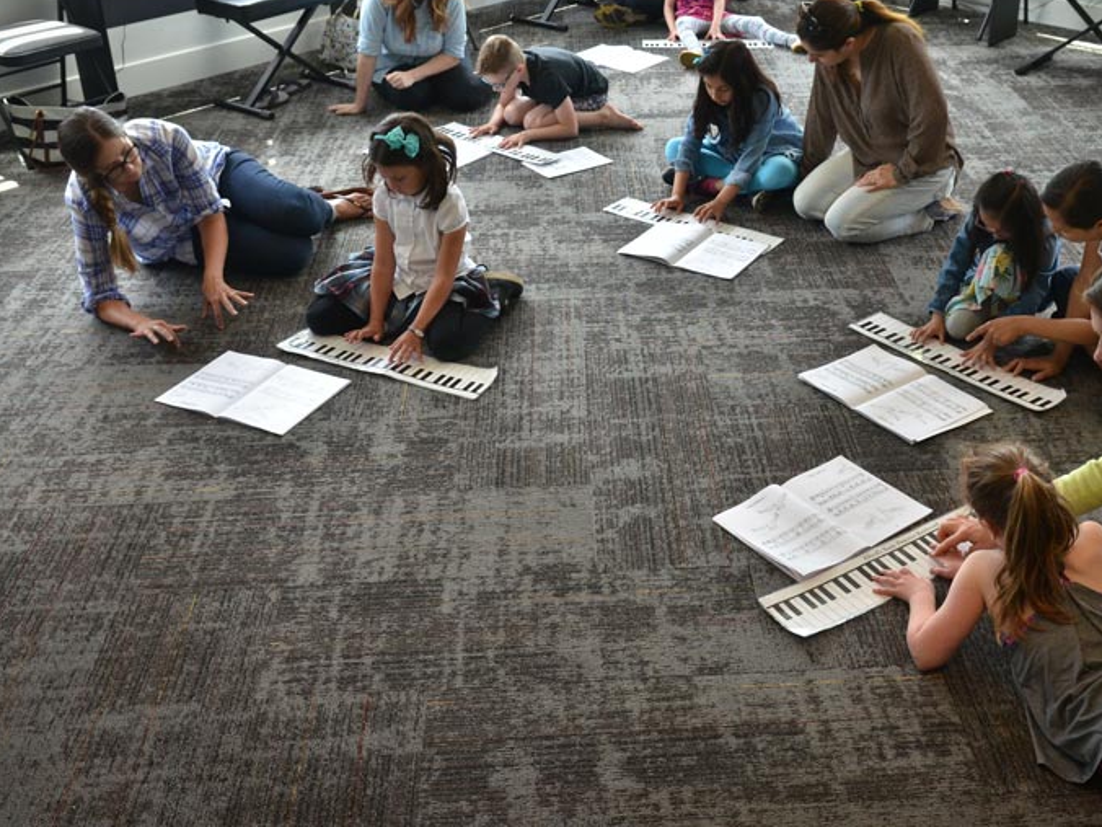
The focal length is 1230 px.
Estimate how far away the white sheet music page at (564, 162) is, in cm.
472.3
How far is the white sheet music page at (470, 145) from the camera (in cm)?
489.5
